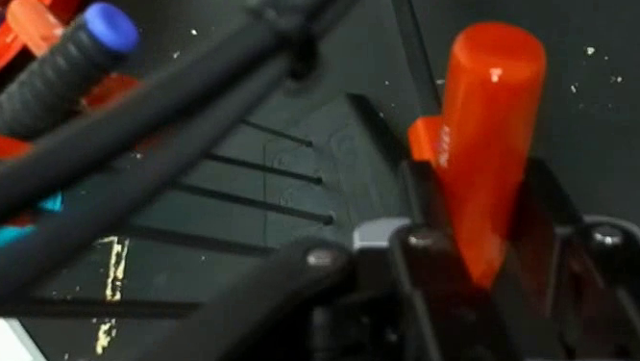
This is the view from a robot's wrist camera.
Operator: How much distance separates the camera from the longest red wrench at (x=497, y=98)? (Unit: centimeters) Tell me briefly.
Robot: About 14.1 cm.
Operator: How far off is the longest red wrench at (x=497, y=98) from the point at (x=430, y=303)? (Unit: centimeters) Tell me briefly.
Robot: Around 5.6 cm.
Operator: Report the depth value at the point at (x=190, y=33). (Unit: centimeters) Tell me briefly.
Robot: Depth: 39.3 cm.
Operator: Of the two, the point at (x=468, y=75) and the point at (x=211, y=330), which one is farther back? Tell me briefly.
Robot: Probably the point at (x=468, y=75).
Operator: What's the camera's distance to the point at (x=430, y=303)? (Unit: centimeters) Tell me briefly.
Robot: 10.1 cm from the camera.
Operator: Could you estimate how far the point at (x=345, y=261) is from the camera? (Unit: centimeters) Tell me briefly.
Robot: Close to 12.1 cm.
